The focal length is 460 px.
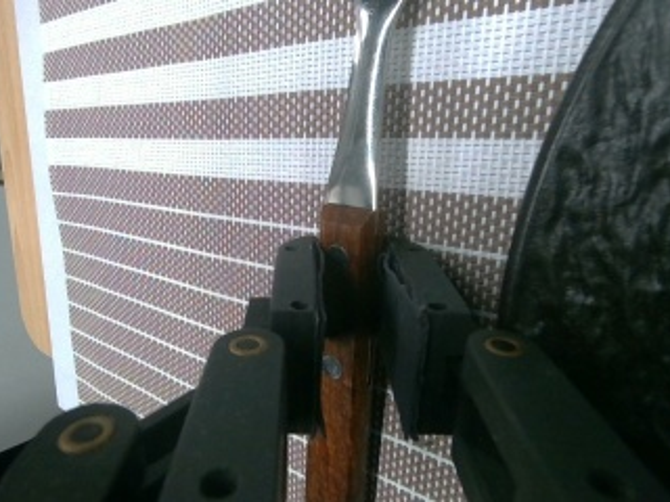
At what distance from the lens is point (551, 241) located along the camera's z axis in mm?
66

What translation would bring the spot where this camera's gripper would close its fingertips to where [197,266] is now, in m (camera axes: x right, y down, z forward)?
(-0.047, -0.002, 0.033)

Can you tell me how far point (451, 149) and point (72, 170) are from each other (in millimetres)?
159

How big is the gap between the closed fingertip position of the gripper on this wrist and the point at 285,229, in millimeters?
22

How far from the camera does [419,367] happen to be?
0.07 meters

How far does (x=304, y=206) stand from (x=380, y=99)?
0.121 ft

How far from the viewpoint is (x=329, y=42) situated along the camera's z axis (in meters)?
0.11

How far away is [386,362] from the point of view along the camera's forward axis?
89mm

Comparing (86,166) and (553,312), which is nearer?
(553,312)

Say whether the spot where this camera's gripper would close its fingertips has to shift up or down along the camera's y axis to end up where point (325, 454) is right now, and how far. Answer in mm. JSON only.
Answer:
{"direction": "down", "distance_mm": 37}

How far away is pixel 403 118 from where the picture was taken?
95 millimetres

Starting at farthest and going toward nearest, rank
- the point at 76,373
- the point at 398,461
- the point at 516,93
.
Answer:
the point at 76,373
the point at 398,461
the point at 516,93

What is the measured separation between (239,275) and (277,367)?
0.251 feet

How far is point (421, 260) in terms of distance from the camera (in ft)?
0.30

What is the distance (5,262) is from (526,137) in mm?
1284

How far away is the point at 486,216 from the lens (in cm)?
9.3

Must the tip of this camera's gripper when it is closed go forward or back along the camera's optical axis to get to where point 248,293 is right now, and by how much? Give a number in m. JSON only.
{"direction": "forward", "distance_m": 0.022}

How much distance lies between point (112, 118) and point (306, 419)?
5.39 inches

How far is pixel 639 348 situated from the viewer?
66 millimetres

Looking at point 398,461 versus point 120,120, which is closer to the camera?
point 398,461

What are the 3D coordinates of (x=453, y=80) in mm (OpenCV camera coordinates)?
(23, -34, 93)

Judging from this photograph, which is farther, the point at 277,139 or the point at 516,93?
the point at 277,139

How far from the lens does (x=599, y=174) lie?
0.206 ft

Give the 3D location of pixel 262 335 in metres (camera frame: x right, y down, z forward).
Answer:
(-0.011, 0.013, 0.070)

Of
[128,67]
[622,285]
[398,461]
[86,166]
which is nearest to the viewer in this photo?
[622,285]

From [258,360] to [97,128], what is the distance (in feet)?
0.47

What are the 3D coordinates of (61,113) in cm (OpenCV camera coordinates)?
(-11.2, -5.6, 17.9)
